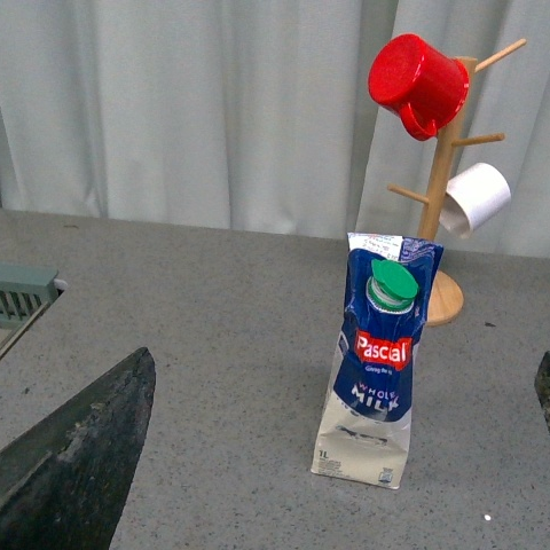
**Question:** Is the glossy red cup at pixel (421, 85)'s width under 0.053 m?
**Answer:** nope

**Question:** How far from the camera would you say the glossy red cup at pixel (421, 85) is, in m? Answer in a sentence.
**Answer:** Along the camera's viewing axis, the glossy red cup at pixel (421, 85) is 0.398 m out.

